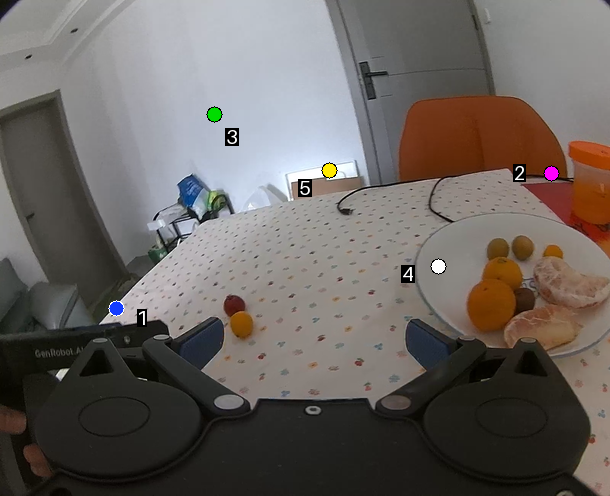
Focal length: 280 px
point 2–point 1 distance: 97.8 centimeters
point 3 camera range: 168.9 centimeters
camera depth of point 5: 173.7 centimeters
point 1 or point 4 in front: point 4
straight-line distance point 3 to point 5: 87.9 centimeters
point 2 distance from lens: 50.4 centimeters
